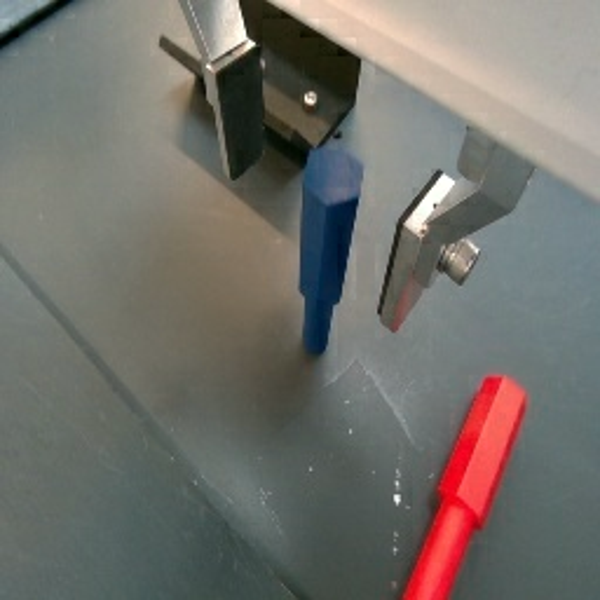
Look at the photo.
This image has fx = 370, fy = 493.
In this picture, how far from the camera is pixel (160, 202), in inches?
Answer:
The depth is 9.9 inches.
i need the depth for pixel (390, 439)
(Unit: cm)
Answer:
Its depth is about 19.3 centimetres.
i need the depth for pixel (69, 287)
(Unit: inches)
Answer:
Looks like 8.9 inches.
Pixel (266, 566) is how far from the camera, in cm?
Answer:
Estimated at 16.5 centimetres.
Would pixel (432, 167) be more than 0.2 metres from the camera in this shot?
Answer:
Yes.
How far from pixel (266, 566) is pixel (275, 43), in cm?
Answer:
Around 28.2 centimetres.
